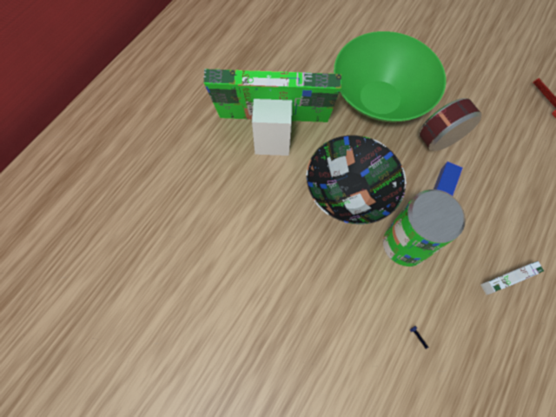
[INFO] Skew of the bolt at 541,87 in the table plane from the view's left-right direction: 64°
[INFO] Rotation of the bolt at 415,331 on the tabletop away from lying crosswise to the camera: 58°
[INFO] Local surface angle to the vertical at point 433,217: 90°
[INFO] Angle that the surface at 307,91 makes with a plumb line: 16°
